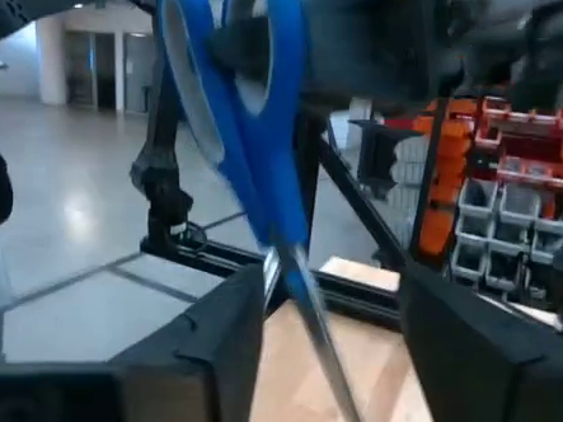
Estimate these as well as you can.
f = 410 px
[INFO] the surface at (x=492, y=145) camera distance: 81 in.
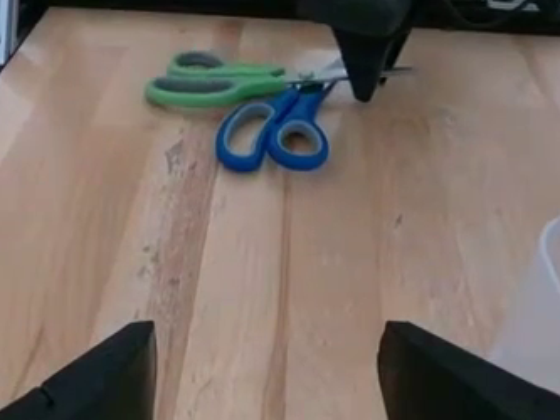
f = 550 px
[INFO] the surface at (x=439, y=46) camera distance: 19 in.
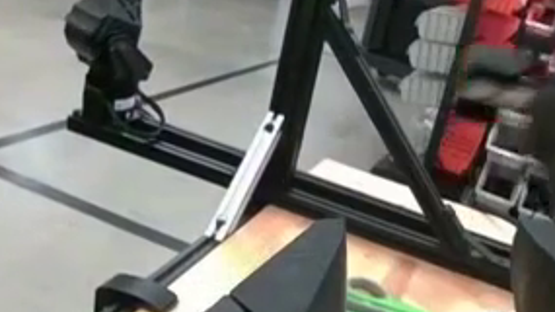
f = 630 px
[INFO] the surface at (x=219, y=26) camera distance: 188 in.
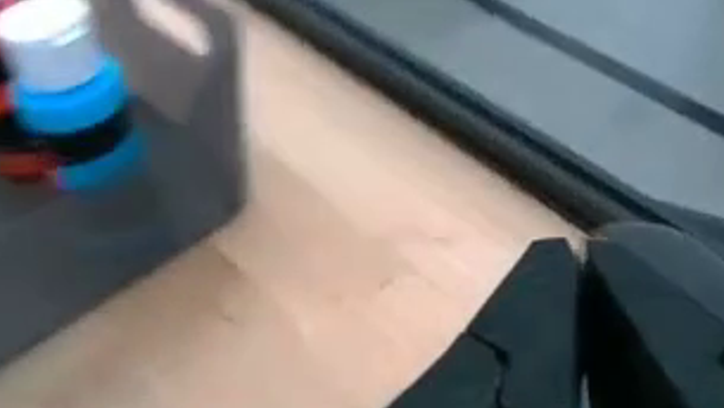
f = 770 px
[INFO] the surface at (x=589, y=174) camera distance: 12 in.
